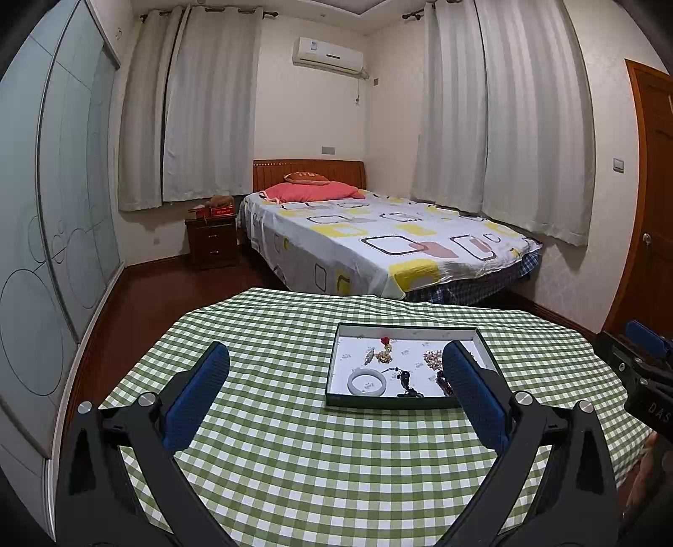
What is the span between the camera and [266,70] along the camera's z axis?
6.667 ft

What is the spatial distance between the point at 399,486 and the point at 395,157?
2.829 metres

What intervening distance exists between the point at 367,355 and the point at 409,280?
1.203 ft

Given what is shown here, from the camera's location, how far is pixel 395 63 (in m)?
2.140

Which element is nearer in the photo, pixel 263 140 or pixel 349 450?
pixel 349 450

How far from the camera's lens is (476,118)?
1532 millimetres

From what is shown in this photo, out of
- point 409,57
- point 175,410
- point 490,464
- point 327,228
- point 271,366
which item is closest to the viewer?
point 175,410

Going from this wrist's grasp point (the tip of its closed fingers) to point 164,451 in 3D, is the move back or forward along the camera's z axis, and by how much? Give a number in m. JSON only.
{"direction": "back", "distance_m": 0.085}

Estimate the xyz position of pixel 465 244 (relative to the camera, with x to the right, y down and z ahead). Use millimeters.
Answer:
(630, -134, 1162)

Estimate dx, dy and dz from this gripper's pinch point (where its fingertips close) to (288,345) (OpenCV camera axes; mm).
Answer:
(-104, 124, 406)

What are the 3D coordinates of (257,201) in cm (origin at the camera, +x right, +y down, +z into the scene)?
(-68.4, -60.4, 210.4)

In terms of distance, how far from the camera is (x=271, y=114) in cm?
228.8

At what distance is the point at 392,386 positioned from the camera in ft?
1.414

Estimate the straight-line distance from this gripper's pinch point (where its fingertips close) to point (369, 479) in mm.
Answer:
280

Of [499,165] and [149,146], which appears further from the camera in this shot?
[149,146]

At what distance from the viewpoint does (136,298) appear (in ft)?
5.220

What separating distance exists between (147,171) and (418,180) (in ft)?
8.242

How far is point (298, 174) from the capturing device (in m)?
2.334

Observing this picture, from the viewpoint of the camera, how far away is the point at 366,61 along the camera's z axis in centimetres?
247.0

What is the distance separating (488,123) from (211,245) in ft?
8.204

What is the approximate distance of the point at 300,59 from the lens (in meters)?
2.086

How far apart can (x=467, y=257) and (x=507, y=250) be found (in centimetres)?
44.0

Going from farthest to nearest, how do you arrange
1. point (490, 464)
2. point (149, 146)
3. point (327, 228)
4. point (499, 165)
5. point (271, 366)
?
point (149, 146) → point (499, 165) → point (327, 228) → point (271, 366) → point (490, 464)

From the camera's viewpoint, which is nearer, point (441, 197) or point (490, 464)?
point (490, 464)

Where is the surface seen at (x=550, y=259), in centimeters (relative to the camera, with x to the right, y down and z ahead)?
(150.1, -8.6, 135.9)

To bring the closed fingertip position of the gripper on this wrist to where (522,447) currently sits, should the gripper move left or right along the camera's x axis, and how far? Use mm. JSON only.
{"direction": "right", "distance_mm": 51}

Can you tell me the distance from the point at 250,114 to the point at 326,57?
1.123m
